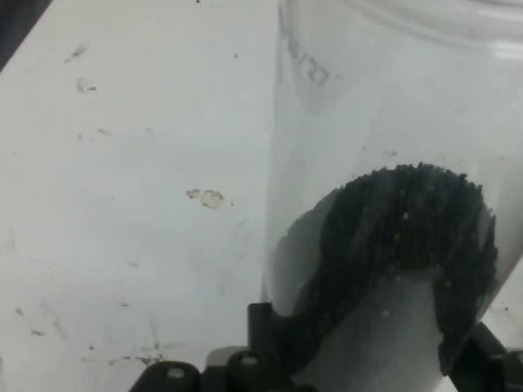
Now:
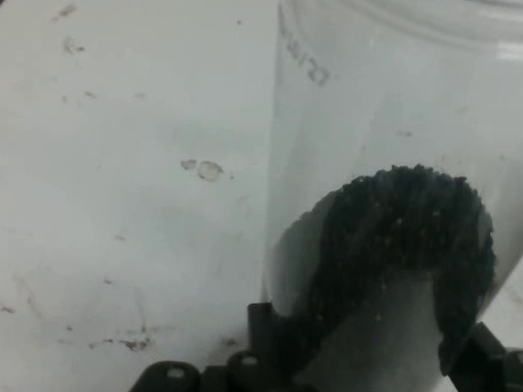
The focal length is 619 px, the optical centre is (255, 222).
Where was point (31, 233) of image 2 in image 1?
[54, 263]
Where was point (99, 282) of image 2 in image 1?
[116, 305]
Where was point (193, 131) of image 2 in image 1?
[197, 162]
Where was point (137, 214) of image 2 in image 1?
[148, 242]
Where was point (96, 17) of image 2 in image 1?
[105, 57]
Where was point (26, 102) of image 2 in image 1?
[45, 141]
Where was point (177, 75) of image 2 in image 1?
[180, 109]
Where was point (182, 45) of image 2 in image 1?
[185, 80]
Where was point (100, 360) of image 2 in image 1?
[119, 375]
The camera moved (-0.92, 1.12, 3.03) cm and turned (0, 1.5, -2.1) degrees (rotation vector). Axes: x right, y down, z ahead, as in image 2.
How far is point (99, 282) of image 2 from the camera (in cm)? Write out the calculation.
Match in image 1: (116, 305)
Lens distortion: small
Without the rotation = (116, 305) rotated by (0, -1.5, 2.1) degrees = (96, 300)
Parallax in y = 300 - 282 = 18 px
Pixels from centre = 300 - 222 = 78 px
Depth = (focal length * move down - pixels from centre * move ahead) / parallax = (619 * 1.12 - 78 * 3.03) / 18 = (693.28 - 236.34) / 18 = 456.94 / 18 = 25.4 cm
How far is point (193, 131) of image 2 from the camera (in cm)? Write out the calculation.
Match in image 1: (197, 162)
Lens distortion: small
Without the rotation = (197, 162) rotated by (0, -1.5, 2.1) degrees = (183, 159)
Parallax in y = 159 - 131 = 28 px
Pixels from centre = 159 - 222 = -63 px
Depth = (focal length * move down - pixels from centre * move ahead) / parallax = (619 * 1.12 - (-63) * 3.03) / 28 = (693.28 - (-190.89)) / 28 = 884.17 / 28 = 31.6 cm
